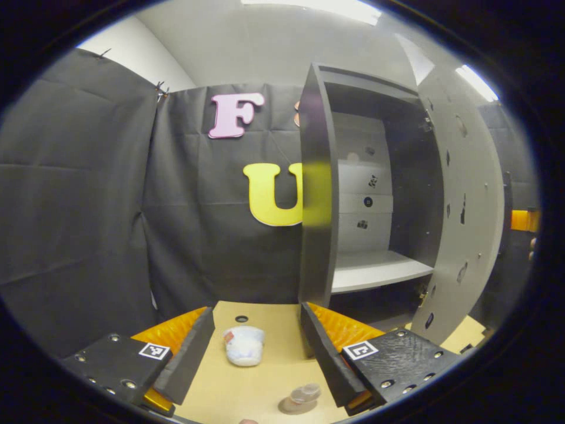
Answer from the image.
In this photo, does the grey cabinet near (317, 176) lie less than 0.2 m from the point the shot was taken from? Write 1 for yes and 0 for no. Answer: 0
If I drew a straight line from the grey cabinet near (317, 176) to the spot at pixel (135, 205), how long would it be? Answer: roughly 0.810 m
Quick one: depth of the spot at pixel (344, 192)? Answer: roughly 0.685 m
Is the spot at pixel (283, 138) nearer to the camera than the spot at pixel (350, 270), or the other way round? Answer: the spot at pixel (350, 270)
